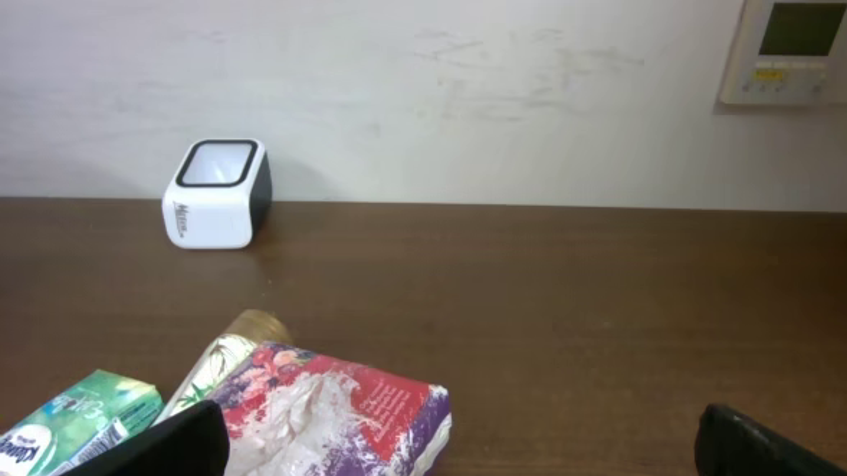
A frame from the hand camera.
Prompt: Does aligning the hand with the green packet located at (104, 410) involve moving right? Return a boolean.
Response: False

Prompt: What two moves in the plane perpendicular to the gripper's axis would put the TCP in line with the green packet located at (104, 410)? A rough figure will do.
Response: It's 0.21 m left and 0.12 m down.

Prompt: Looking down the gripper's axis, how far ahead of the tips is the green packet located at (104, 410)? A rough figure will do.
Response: 0.14 m more.

